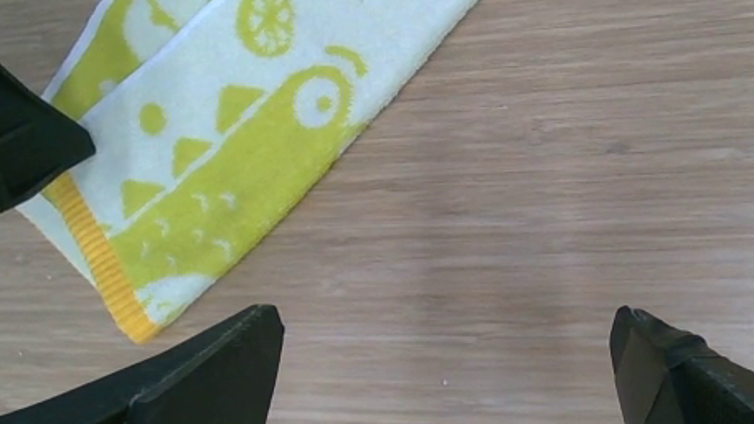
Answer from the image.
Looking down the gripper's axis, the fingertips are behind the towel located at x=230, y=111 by 16 cm.
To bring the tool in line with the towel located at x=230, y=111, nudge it left.
